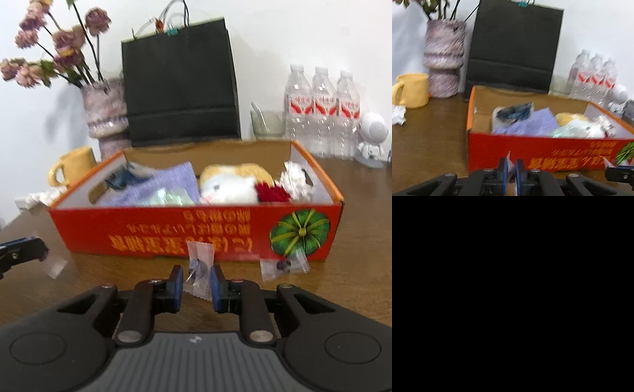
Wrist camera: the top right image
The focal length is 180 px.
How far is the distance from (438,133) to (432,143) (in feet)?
0.134

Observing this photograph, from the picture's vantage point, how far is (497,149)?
0.218 metres

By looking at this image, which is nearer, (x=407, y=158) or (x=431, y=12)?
(x=407, y=158)

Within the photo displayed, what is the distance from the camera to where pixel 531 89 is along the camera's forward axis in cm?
53.1

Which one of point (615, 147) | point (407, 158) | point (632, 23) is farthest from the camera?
point (632, 23)

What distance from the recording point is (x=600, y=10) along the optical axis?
0.580 m

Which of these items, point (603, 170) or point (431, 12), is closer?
point (603, 170)

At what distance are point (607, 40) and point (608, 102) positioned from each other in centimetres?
25.6

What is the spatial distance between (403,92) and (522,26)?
37.0 centimetres

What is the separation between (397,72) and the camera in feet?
1.892

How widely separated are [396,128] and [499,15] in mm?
397

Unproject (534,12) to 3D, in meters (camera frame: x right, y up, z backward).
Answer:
(0.062, 0.254, -0.476)

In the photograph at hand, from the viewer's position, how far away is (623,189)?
0.227 metres

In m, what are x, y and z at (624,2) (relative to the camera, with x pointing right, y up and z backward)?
(0.473, 0.429, -0.570)

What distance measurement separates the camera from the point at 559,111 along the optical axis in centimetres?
47.3

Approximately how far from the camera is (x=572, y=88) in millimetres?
615

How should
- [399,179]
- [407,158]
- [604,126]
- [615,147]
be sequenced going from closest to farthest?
[399,179], [407,158], [615,147], [604,126]

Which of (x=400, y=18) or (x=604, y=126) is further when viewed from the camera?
(x=400, y=18)

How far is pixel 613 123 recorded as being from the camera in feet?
1.209

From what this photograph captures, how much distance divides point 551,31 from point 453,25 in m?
0.279

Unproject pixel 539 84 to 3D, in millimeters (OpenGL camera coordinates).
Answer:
(77, 41, -528)

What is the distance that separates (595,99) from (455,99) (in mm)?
517

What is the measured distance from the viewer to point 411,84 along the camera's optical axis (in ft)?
1.290
